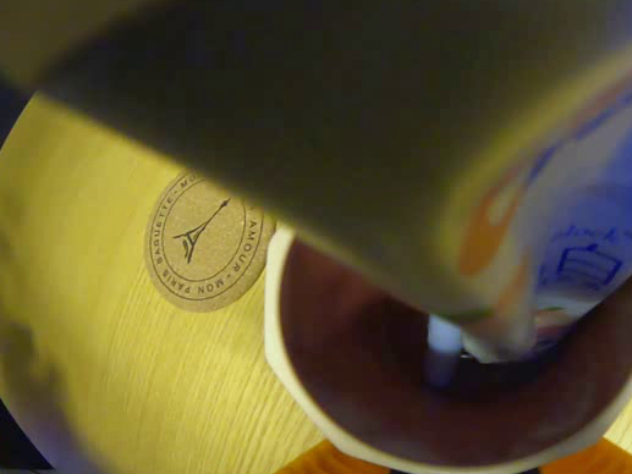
Are the camera and the coaster more than 9 cm apart? Answer yes or no. (Use not visible if it's out of view.)
yes
From this vantage point, how far off is point <604, 464>? No need to be exact.
6 cm
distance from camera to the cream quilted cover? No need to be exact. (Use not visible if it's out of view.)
not visible
